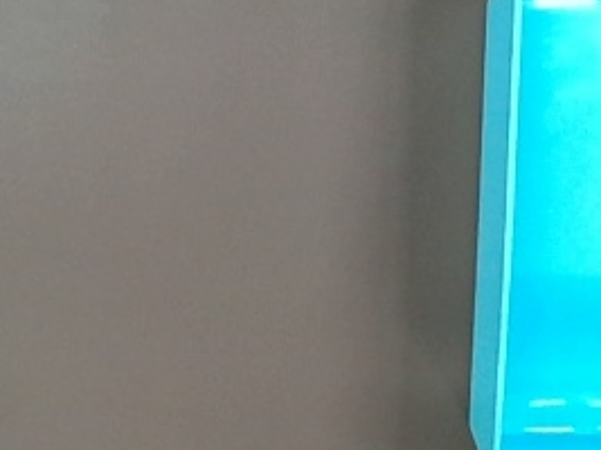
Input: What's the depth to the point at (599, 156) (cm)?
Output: About 58.0 centimetres.
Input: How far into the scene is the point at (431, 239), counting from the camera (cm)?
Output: About 58.4 centimetres.
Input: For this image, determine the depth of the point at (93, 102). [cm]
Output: About 56.3 centimetres.
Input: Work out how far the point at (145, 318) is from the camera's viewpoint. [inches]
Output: About 23.0 inches.
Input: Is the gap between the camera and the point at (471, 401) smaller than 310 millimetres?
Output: No.
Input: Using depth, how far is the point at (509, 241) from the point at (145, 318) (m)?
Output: About 0.248 metres.
